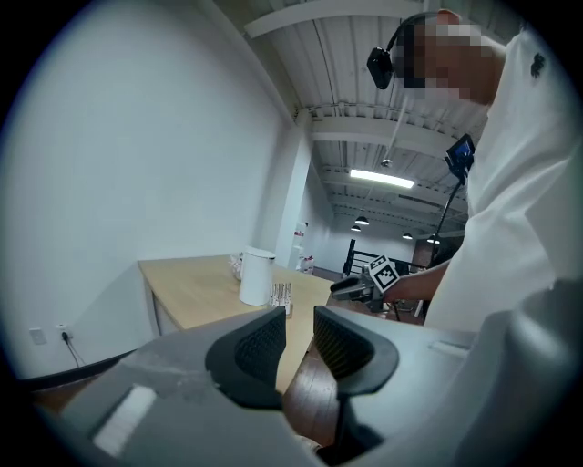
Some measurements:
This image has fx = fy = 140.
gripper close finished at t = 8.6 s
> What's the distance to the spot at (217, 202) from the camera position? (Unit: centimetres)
98.9
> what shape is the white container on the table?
It's roughly a cylinder standing upright.
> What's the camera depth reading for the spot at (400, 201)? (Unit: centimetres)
322.5
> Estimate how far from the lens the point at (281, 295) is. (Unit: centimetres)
49.3
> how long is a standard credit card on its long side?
A standard credit card is about 85.6 mm long.
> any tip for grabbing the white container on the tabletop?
Grip the sides gently, keep it upright.
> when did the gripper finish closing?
At 8.6 s.
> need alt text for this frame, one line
Wrist-camera view of black gripper jaws near a wooden-topped table, with a person in a white shirt standing on the right.
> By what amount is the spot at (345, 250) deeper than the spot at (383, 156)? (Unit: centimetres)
228.4
